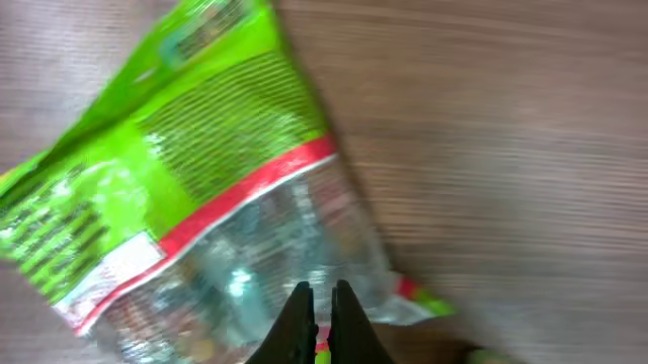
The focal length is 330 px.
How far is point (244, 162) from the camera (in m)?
0.13
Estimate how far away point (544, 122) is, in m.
0.17
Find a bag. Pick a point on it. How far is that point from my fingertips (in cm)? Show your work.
Where the fingertips would meet: at (321, 299), depth ≈ 9.5 cm
Bag: at (183, 208), depth ≈ 12.7 cm
Forward = object depth - fingertip depth = 12.7 - 9.5 = 3.2 cm
Right of the fingertips ≈ -5.4 cm
Down from the fingertips ≈ -2.4 cm
Straight-line distance = sqrt(forward^2 + right^2 + down^2) = sqrt(3.2^2 + (-5.4)^2 + (-2.4)^2) = 6.7 cm
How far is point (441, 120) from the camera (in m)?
0.16
